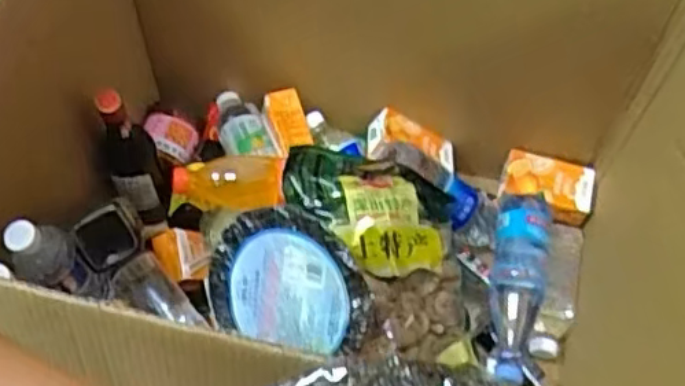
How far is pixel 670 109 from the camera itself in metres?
0.852

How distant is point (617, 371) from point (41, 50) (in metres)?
0.753

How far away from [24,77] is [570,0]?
54.6 centimetres

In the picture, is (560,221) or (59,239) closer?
(59,239)

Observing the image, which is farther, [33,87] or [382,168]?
[382,168]

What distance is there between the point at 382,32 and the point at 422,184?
0.205m

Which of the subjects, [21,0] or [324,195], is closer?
[21,0]

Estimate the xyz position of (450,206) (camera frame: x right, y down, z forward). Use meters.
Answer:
(0.128, 0.016, 0.943)

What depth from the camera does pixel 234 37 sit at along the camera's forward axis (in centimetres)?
101.9

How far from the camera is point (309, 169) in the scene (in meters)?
0.873

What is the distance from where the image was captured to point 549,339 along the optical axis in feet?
3.056

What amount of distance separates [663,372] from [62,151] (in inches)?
28.51

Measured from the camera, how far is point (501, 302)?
37.98 inches

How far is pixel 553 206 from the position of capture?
994 millimetres

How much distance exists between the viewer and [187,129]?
1.017 m

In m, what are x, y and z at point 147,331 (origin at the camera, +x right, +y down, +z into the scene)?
(-0.134, 0.095, 0.528)

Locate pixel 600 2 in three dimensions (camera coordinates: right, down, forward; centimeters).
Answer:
(25.7, -19.1, 80.7)

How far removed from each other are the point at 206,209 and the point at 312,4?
11.15 inches

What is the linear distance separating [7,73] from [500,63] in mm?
552

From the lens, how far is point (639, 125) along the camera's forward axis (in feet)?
2.957

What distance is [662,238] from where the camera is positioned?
92.3 cm

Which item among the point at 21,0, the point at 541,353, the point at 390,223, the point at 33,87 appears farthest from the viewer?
the point at 541,353

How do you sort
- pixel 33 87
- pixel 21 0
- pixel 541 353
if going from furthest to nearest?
pixel 541 353
pixel 33 87
pixel 21 0
